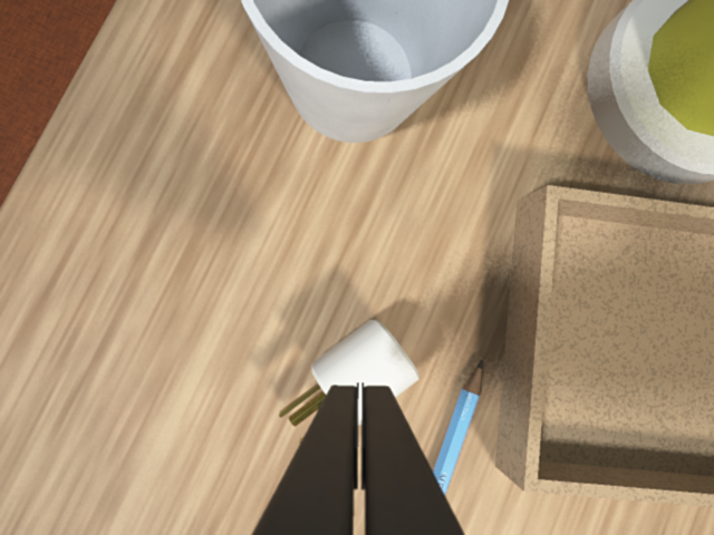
- camera to the charger at 357,363 distance pls
Give it in cm. Number only.
= 17.4
- The tray at 609,349 to the charger at 357,363, how far? Give it in cm. Number only.
= 11.6
- What depth does the camera see the cup at 369,55 at? Give it in cm. Number only.
= 21.5
- is the surface at 673,344 closer than 27cm to the camera
= Yes.
